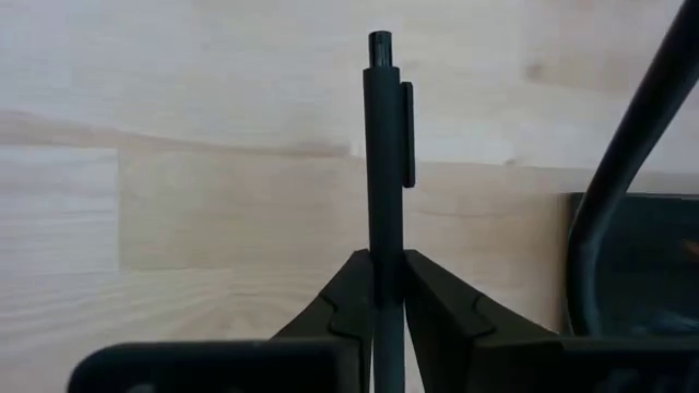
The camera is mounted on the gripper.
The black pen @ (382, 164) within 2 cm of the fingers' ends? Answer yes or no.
No

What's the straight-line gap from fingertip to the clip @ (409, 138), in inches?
1.5 in

